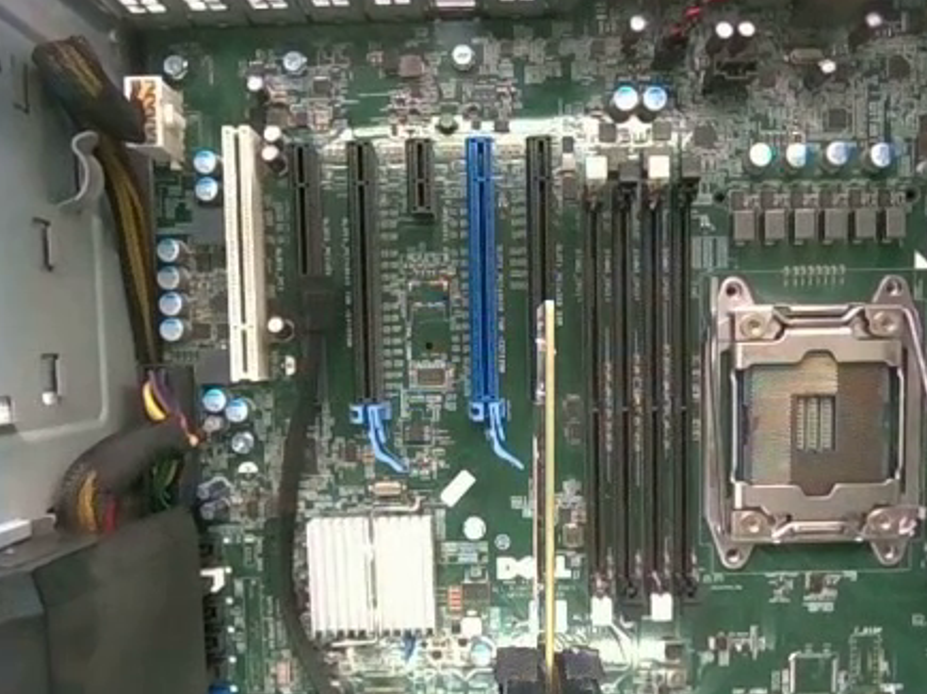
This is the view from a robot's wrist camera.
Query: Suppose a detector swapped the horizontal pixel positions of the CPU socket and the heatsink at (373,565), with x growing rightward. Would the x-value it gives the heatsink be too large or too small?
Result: Too large
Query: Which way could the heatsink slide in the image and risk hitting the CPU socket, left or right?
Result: Right
